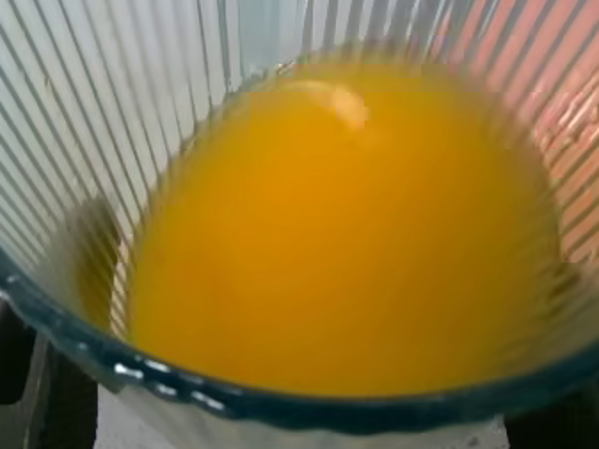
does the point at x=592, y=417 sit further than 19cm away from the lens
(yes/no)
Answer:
No
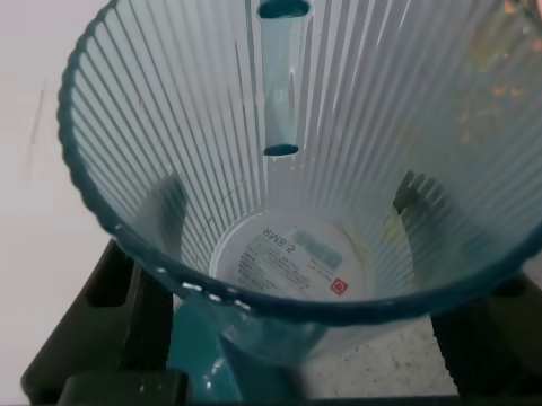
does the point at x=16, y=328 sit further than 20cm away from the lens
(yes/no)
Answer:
Yes
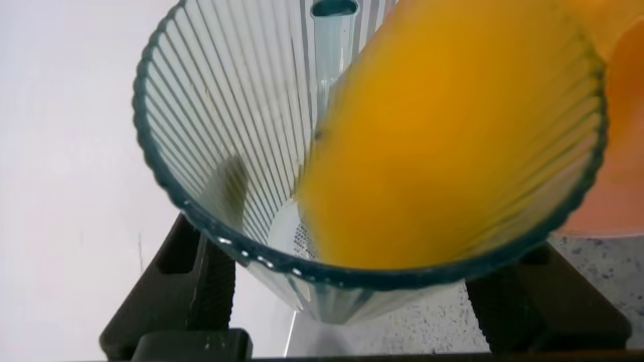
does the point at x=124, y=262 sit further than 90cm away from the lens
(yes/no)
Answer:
No
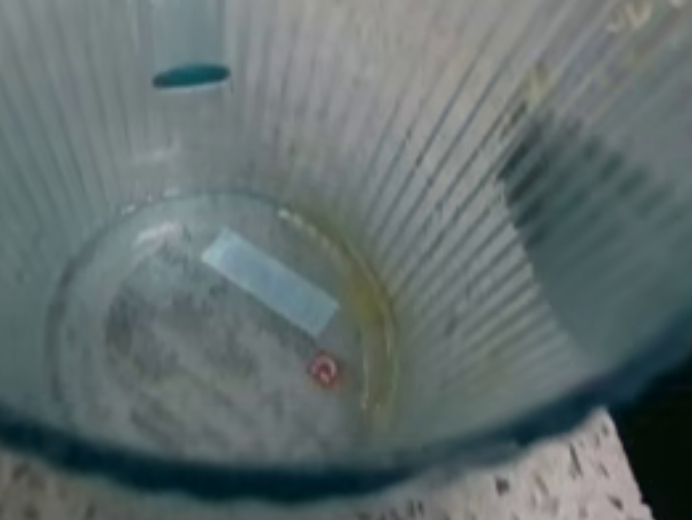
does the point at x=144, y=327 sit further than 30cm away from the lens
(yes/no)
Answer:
No
